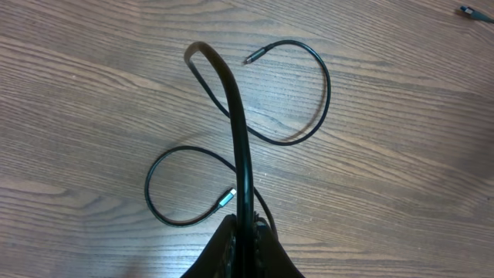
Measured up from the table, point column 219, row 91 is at 0 mm.
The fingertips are 248 mm off the table.
